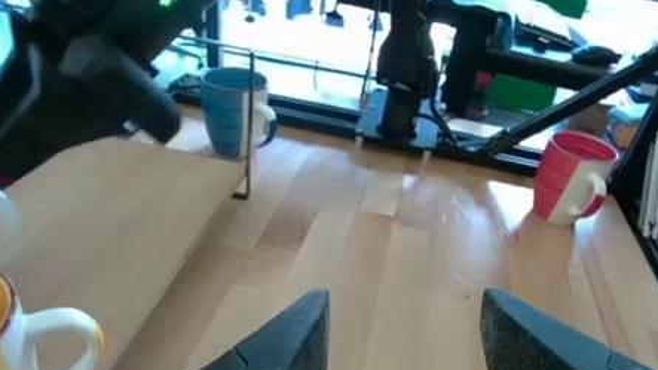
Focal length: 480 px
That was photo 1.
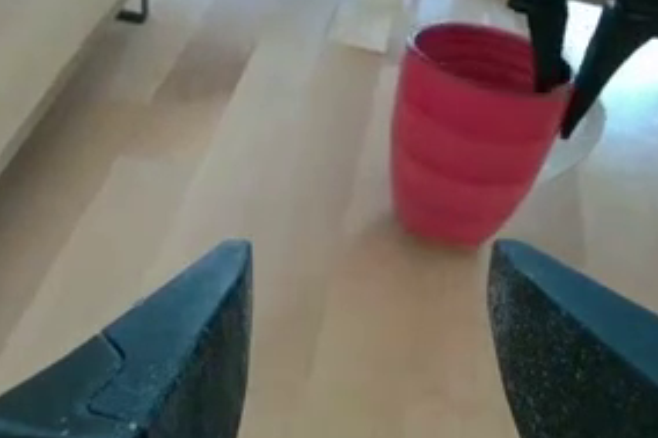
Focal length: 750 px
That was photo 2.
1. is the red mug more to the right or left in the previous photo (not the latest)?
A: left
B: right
B
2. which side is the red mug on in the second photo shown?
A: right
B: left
A
